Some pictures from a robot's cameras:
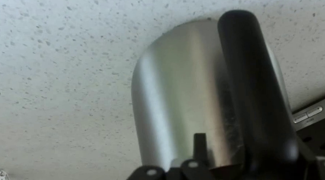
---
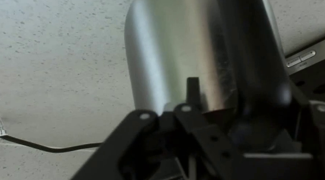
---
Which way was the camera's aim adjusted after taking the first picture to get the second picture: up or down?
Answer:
Down.
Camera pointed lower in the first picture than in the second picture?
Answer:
No.
